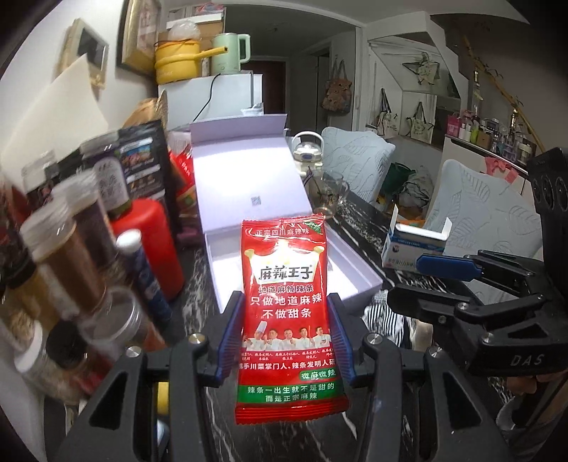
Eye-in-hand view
### which one closer to camera, pixel column 97, row 214 or pixel column 193, row 264?
Pixel column 97, row 214 is closest.

### Work out how far pixel column 293, row 56 is from the camera's viewpoint.
Its depth is about 2736 millimetres.

### How much distance separates the camera from pixel column 103, row 220?
That's 176 millimetres.

### What's farther from the viewpoint: pixel column 277, row 98 or pixel column 433, row 170?
Looks like pixel column 277, row 98.

